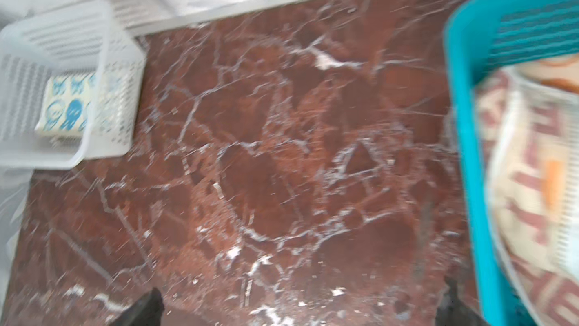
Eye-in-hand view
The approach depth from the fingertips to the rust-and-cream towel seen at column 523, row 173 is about 0.13 meters.
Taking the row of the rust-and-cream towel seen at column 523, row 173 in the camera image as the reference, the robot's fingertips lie below it.
